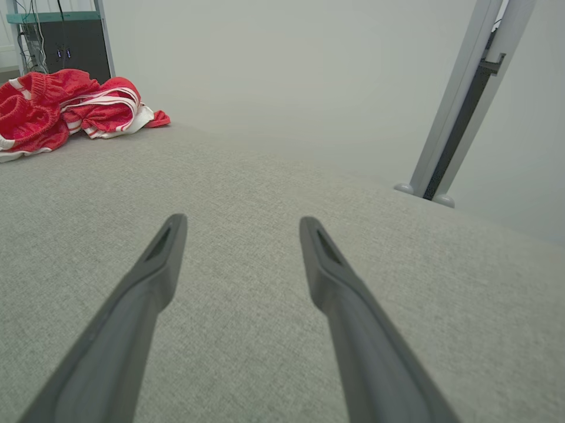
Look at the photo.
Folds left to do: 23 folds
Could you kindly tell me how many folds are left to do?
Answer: There are 23 folds left to do.
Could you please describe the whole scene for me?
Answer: Two grey gripper fingers reach over a wide, light grey, textured surface. A crumpled red and white piece of fabric lies at the upper left, with a dark cabinet and some cables behind it. A pale wall or panel fills the background, and a slanted metal post stands at the upper right.
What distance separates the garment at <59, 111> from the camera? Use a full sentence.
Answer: The camera is separated from the garment at <59, 111> by 36.1 centimeters.
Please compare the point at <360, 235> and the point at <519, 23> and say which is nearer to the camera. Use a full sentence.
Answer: Measured from the camera, the closer of the point at <360, 235> and the point at <519, 23> is the point at <360, 235>.
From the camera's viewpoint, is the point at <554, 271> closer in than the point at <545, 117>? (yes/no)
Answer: yes
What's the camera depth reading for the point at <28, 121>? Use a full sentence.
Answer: The picture puts the point at <28, 121> at a depth of 34.3 centimeters.
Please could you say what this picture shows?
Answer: It shows a gripper's two fingers above a mostly bare light grey surface, with a rumpled red and white cloth item off to the left.
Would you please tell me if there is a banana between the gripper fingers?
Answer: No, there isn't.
